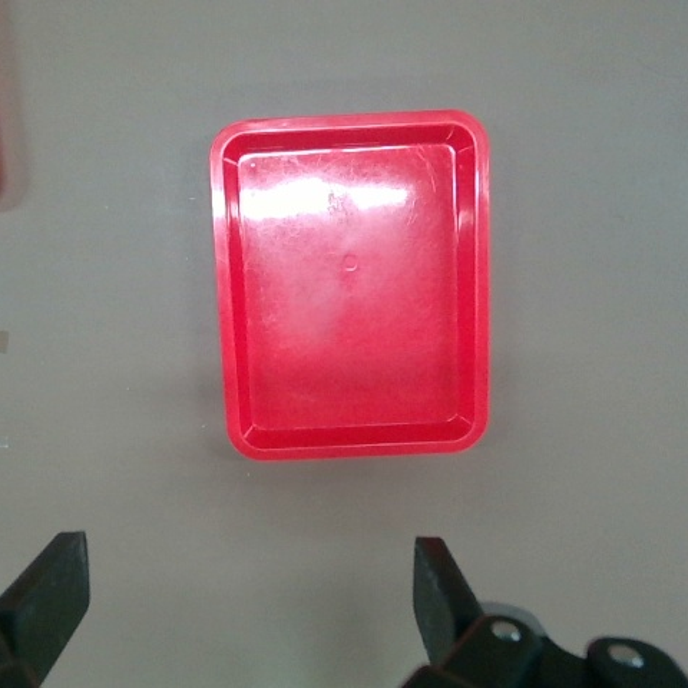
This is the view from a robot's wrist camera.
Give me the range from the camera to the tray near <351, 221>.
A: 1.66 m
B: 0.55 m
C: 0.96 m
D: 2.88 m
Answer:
B: 0.55 m
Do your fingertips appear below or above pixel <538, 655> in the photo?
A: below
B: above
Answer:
B: above
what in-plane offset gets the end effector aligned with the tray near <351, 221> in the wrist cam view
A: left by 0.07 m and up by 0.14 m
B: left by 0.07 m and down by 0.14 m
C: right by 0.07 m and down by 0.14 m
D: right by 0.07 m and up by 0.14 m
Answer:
D: right by 0.07 m and up by 0.14 m
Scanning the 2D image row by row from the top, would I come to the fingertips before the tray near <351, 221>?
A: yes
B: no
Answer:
B: no
